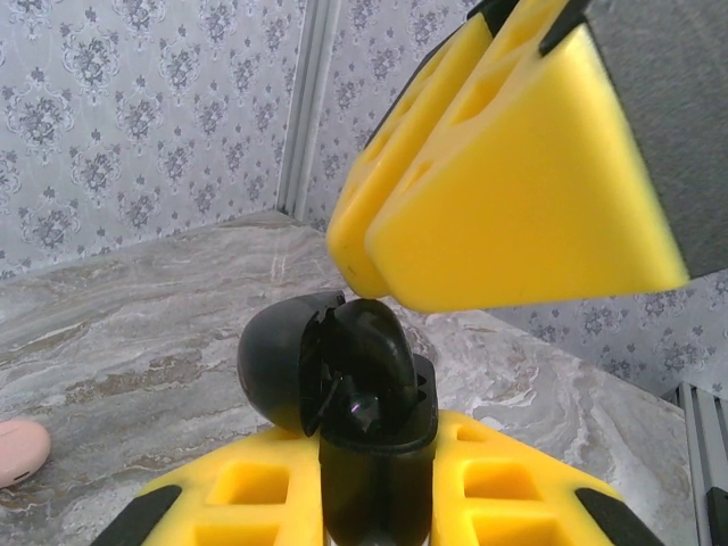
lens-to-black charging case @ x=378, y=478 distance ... 6.6 centimetres
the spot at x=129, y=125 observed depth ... 55.9 centimetres
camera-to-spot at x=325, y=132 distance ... 82.3 centimetres
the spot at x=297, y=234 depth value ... 75.7 centimetres
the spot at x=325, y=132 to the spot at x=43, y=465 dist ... 66.2 centimetres
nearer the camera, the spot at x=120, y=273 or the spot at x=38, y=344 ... The spot at x=38, y=344
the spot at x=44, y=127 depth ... 48.0 centimetres
